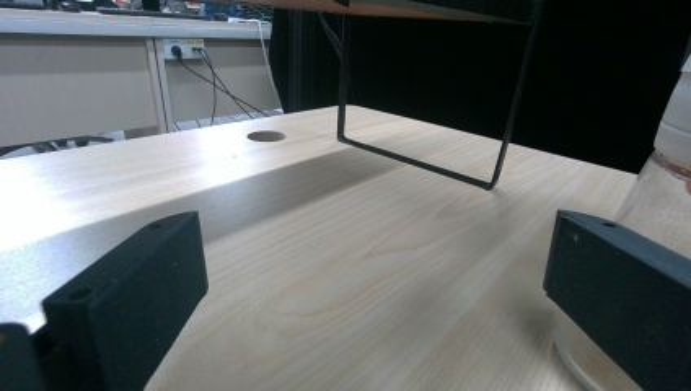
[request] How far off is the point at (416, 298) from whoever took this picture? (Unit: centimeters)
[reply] 20.4 cm
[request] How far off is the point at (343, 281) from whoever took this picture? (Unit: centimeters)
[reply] 21.5 cm
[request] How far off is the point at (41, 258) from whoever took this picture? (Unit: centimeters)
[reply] 21.6 cm
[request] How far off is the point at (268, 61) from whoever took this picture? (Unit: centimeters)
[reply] 167.9 cm
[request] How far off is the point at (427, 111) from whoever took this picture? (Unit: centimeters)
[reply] 110.0 cm
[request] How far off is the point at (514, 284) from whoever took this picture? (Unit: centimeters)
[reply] 22.2 cm
